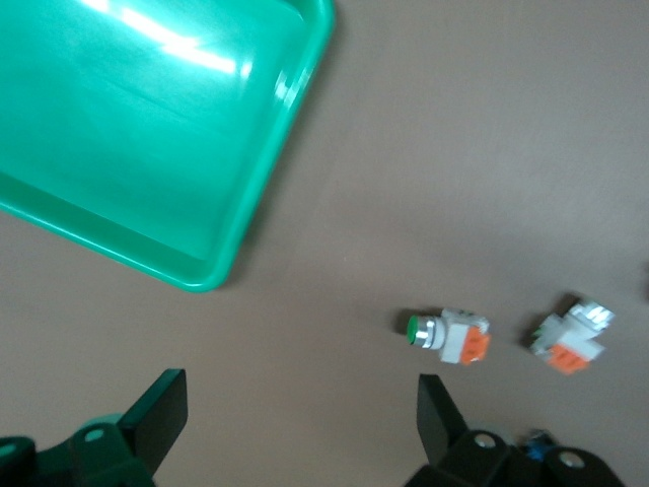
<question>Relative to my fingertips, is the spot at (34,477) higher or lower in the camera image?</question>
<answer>lower</answer>
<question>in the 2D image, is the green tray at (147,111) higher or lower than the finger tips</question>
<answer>higher</answer>
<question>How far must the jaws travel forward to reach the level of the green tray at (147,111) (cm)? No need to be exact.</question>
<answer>15 cm</answer>
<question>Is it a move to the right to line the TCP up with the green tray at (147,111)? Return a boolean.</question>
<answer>false</answer>
